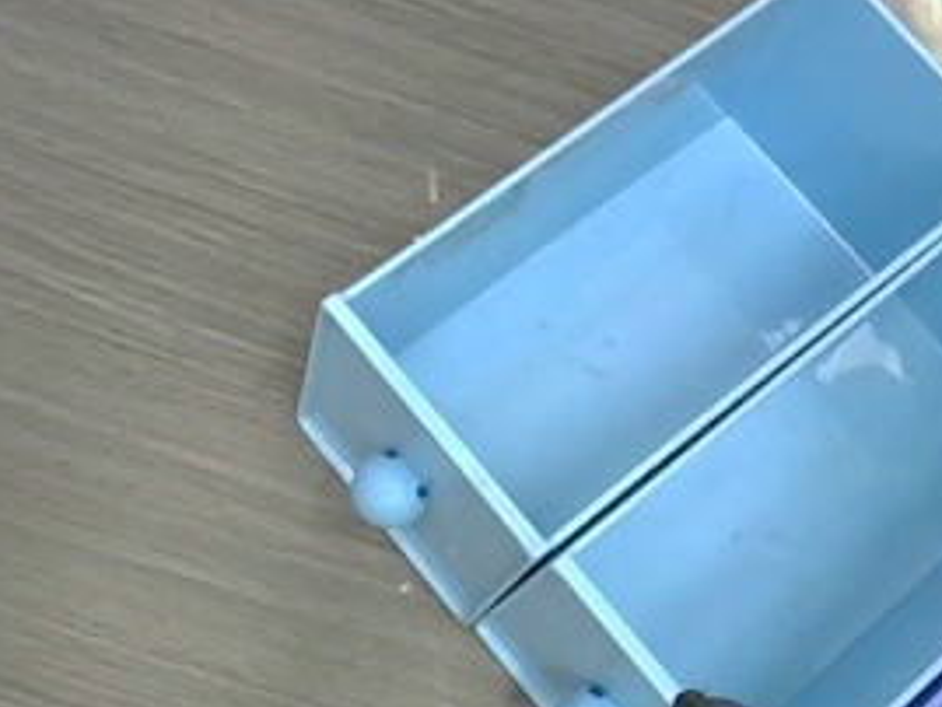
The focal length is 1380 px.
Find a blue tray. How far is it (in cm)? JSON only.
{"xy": [611, 299], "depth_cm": 38.9}
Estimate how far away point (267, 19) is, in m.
0.40
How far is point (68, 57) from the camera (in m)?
0.39
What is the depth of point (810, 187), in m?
0.40
